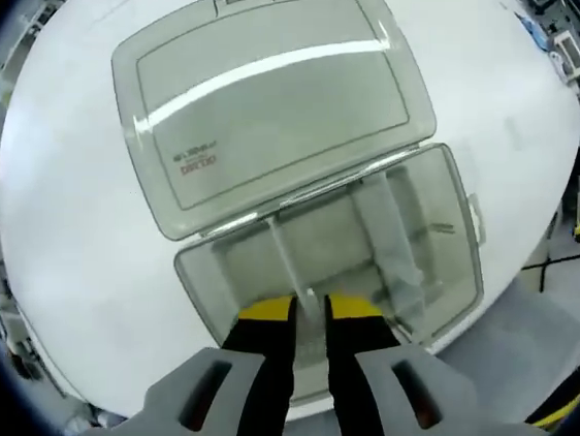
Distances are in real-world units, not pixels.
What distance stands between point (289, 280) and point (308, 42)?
14.6cm

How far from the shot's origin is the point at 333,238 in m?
0.145

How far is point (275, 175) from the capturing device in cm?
10.7

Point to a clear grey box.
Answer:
(451,240)

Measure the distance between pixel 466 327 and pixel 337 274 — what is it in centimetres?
17.6

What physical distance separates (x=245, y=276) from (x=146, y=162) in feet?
0.310

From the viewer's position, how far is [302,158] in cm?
10.6

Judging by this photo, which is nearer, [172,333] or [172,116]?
[172,116]

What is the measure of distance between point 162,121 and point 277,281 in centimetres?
12.0

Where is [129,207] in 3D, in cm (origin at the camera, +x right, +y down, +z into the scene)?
(-12.8, -0.6, 14.0)

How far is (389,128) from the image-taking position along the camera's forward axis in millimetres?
105

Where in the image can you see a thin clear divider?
[284, 254]

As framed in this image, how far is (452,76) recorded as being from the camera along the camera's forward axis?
0.144 metres

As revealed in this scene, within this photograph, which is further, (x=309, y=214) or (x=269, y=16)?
(x=309, y=214)

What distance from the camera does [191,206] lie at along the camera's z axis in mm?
104

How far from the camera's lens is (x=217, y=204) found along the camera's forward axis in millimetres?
106

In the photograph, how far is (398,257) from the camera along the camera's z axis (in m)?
0.104

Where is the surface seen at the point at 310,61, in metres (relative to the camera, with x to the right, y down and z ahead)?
(0.009, -0.081, 0.093)
